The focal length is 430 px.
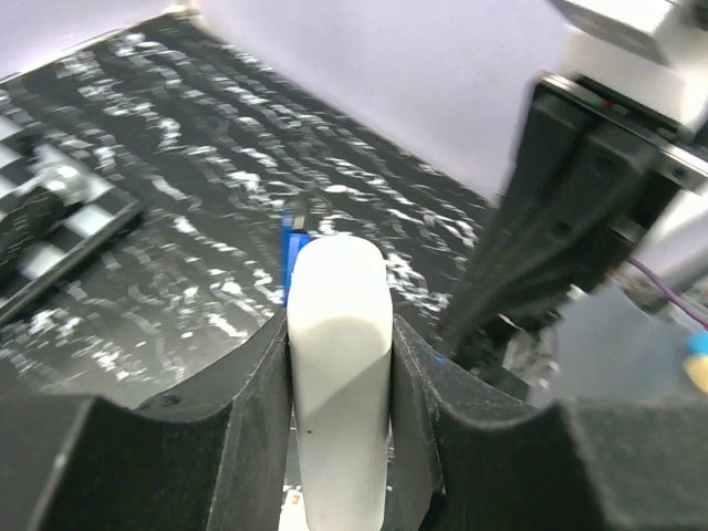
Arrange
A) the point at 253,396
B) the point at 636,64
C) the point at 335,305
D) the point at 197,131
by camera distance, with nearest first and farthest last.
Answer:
the point at 253,396 → the point at 335,305 → the point at 636,64 → the point at 197,131

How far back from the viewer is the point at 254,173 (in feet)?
2.15

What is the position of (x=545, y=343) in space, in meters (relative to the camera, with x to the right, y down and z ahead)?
(0.295, 0.110, 0.637)

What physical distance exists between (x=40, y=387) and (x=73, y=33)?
570 millimetres

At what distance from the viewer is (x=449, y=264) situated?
2.201 feet

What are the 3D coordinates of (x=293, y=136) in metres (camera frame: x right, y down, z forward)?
(-0.087, -0.221, 0.725)

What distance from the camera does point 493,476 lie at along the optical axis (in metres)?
0.05

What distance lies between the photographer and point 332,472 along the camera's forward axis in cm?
13.4

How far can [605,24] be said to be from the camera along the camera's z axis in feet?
0.49

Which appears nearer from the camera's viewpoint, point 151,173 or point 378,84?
point 151,173

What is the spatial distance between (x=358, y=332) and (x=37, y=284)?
470 millimetres

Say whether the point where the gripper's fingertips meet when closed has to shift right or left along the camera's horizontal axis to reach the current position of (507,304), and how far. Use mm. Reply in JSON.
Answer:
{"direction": "right", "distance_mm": 86}

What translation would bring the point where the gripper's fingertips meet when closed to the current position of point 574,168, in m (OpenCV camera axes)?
(0.096, -0.059, 0.027)

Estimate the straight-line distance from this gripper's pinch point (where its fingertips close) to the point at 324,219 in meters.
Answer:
0.50

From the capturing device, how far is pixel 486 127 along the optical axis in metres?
0.73

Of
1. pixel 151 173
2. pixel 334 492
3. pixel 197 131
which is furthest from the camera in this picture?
pixel 197 131

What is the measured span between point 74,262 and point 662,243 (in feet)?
2.79

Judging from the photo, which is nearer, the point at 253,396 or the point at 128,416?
the point at 128,416

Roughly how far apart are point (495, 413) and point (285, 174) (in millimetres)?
662

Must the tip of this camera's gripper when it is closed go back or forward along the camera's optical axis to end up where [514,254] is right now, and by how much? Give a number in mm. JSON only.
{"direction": "forward", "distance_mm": 54}

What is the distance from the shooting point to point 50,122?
594 millimetres

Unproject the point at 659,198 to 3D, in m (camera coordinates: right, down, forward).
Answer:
(0.136, -0.031, 0.186)

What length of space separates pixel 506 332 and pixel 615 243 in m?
0.41

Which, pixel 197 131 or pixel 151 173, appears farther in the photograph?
pixel 197 131

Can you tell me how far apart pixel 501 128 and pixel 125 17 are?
677 millimetres

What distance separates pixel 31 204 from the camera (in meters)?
0.46

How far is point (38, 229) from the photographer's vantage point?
459 mm
